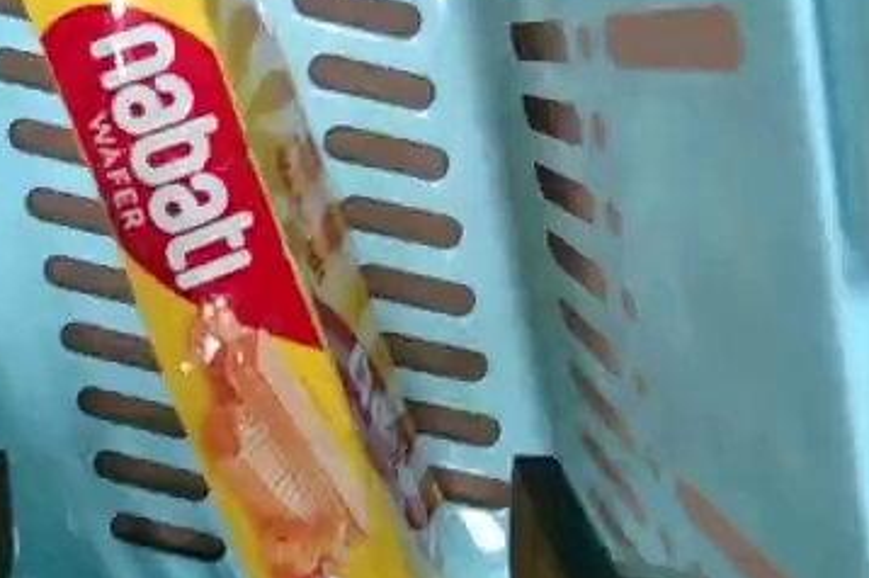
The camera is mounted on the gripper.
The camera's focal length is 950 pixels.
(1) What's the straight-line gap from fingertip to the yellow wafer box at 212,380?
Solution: 4.4 centimetres
